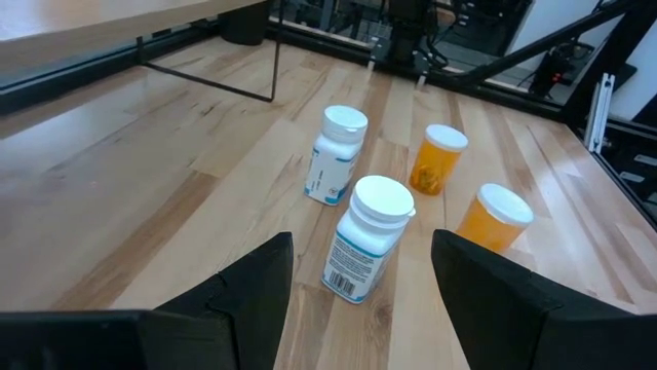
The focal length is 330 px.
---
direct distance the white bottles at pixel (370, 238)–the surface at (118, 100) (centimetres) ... 36
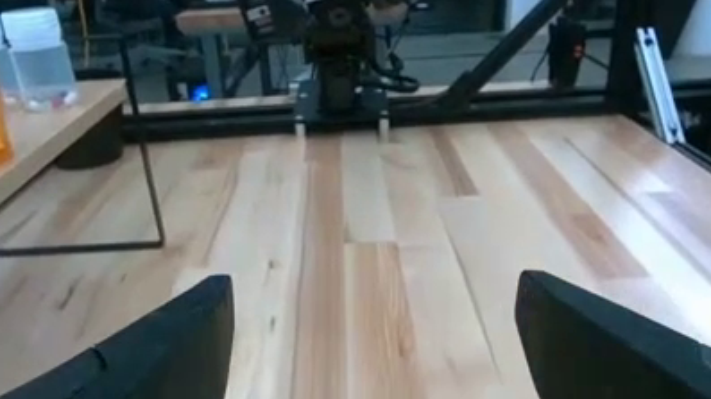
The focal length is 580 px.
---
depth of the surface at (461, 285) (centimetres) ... 43
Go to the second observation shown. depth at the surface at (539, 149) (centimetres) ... 67
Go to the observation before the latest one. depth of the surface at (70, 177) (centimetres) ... 28
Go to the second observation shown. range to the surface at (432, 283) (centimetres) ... 43
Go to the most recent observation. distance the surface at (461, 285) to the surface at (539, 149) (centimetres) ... 30
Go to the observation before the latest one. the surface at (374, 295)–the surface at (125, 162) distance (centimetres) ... 25
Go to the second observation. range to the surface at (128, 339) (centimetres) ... 7
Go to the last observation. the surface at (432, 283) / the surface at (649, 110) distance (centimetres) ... 50
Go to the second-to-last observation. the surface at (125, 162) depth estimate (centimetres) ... 31
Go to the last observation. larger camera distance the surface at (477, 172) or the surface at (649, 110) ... surface at (649, 110)
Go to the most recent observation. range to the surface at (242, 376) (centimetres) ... 35
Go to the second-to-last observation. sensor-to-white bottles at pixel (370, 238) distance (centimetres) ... 21
